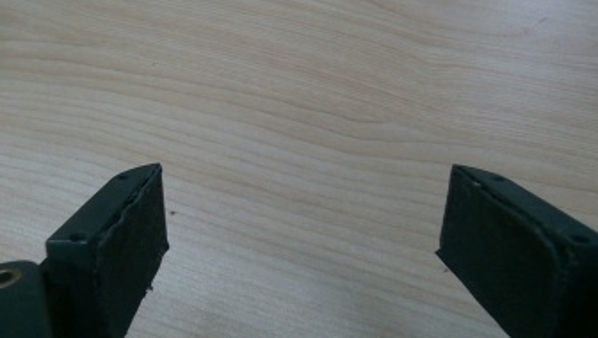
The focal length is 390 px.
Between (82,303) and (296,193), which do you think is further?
(296,193)

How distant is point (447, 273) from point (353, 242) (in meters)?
0.033

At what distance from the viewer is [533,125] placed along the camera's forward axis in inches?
7.00

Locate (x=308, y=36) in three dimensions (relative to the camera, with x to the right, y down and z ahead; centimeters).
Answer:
(0.5, -7.2, 20.8)

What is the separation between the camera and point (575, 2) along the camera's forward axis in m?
0.235

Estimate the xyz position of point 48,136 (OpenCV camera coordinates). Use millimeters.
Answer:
(-111, -15, 163)

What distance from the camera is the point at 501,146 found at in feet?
0.558

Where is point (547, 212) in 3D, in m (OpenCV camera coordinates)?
(0.045, 0.008, 0.074)

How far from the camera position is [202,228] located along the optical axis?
0.466 feet

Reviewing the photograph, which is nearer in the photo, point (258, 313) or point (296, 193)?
point (258, 313)

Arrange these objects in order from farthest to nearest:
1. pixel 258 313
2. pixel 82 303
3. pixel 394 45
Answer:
pixel 394 45
pixel 258 313
pixel 82 303

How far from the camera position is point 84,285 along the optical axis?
0.202 ft

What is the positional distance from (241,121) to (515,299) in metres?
0.125

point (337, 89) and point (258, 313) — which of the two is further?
point (337, 89)

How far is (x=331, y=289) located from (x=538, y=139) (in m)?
0.114

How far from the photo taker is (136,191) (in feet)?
0.258

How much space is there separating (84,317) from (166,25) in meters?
0.185

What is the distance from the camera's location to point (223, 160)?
160 mm

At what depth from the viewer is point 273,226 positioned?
0.144 meters

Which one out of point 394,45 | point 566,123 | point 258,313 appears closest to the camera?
point 258,313

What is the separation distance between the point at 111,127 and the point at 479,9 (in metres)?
0.210

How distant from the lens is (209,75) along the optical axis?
189mm

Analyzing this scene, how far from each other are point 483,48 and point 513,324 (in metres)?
0.168
